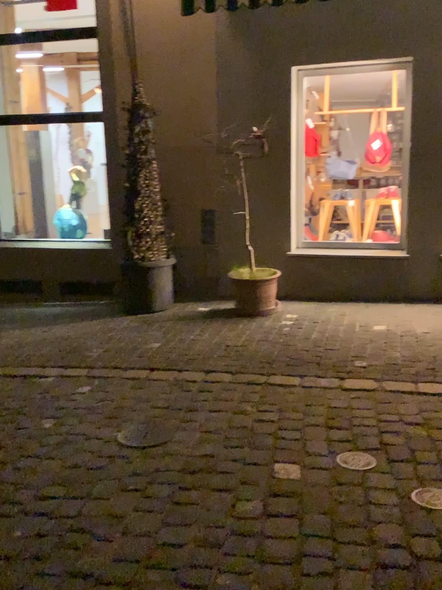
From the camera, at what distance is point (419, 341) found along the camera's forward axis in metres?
4.69

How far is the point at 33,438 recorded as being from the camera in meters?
3.42

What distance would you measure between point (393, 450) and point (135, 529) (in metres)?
1.37

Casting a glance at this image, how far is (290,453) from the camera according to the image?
3124 millimetres

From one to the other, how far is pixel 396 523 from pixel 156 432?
4.68 ft

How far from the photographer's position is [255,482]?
283 centimetres

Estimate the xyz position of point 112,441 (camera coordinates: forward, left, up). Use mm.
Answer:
(3336, 583, -783)

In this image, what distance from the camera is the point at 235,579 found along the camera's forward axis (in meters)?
2.15

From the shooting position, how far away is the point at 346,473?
2.90 meters

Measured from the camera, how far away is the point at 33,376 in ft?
14.8

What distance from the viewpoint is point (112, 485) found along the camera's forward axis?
285 centimetres

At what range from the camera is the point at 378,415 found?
3.56 metres

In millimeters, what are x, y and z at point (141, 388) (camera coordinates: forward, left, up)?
(4149, 531, -624)

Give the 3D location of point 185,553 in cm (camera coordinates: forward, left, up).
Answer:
(231, 13, -95)
